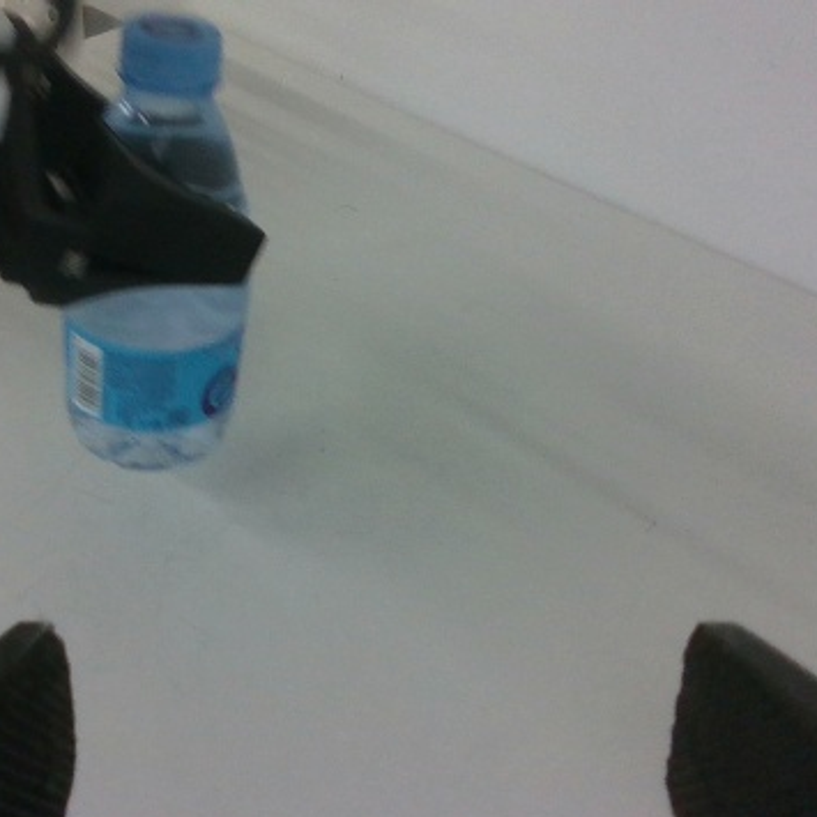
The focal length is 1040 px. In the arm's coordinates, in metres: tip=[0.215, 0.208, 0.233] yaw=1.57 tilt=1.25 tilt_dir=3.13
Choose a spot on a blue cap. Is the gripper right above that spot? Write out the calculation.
Blue cap: at (169, 42)
Where the gripper would land: below the picture
Gap right in the picture ~ -0.053 m
Gap up in the picture ~ 0.230 m
Picture right, in the arm's axes = (cos(yaw), sin(yaw)) = (cos(1.57), sin(1.57)) = (0.001, 1.000)
Picture up, in the arm's axes = (-sin(yaw), cos(yaw)) = (-1.000, 0.001)
Move = gap right * picture right + gap up * picture up = -0.053 * (0.001, 1.000) + 0.230 * (-1.000, 0.001) = (-0.230, -0.053) m
Goal = tip + move = (0.215, 0.208) + (-0.230, -0.053) = (-0.015, 0.155) m
Distance to move = sqrt((-0.230)**2 + (-0.053)**2) = 0.236 m
Lined up (within 0.02 m)? 0.236 >= 0.02, so no
